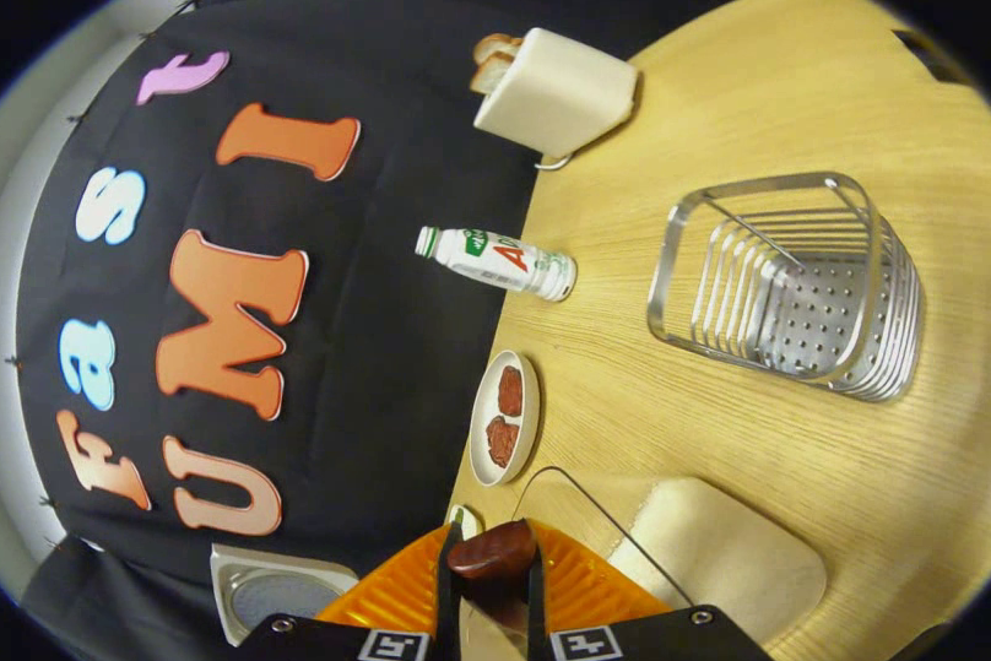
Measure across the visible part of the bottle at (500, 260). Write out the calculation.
Physical size ~ 17.4 cm
Edge pixels: (419, 237), (573, 282)
Size in pixels = sqrt((573 - 419)**2 + (282 - 237)**2) = 160 px
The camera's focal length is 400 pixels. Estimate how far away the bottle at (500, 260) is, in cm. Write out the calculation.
Depth = focal length * physical size / size in pixels = 400 * 17.4 / 160 = 43.5 cm
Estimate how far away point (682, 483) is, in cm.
22.1
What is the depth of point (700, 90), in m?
0.228
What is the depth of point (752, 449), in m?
0.178
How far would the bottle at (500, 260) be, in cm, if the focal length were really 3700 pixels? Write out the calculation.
Depth = focal length * physical size / size in pixels = 3700 * 17.4 / 160 = 402.4 cm
